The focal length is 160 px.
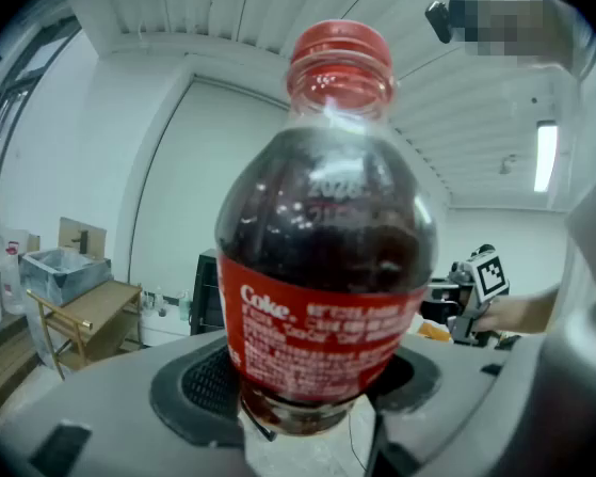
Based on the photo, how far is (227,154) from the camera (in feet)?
4.388

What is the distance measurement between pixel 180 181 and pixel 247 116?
90.6 cm

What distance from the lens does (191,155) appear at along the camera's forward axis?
1.212 metres

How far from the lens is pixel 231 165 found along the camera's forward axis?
1.361 metres

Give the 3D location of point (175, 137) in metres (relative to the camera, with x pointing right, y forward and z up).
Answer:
(-1.111, 1.136, 0.941)

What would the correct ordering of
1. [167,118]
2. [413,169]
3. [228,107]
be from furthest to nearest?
[413,169] → [228,107] → [167,118]

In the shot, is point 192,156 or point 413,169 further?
point 413,169

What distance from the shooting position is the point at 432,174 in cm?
217.9

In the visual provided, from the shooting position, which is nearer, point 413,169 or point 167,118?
point 167,118

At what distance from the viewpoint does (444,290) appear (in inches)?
8.35

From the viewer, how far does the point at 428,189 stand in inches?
88.21

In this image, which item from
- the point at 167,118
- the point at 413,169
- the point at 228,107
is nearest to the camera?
the point at 167,118

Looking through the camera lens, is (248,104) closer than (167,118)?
No

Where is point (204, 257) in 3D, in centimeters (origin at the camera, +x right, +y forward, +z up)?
(-51.1, 80.1, -10.1)

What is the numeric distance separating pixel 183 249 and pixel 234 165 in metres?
0.873

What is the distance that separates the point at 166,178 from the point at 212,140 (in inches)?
21.19

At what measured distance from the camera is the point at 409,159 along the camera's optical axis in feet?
6.394

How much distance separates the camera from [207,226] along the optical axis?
131.4cm

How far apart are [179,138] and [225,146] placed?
444 mm

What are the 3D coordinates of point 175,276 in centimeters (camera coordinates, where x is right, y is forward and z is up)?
(-109.7, 121.4, -33.3)

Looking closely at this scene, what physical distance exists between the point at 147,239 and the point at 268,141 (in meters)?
1.448

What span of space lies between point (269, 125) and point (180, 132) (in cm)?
85.7

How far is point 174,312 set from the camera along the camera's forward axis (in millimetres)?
1162
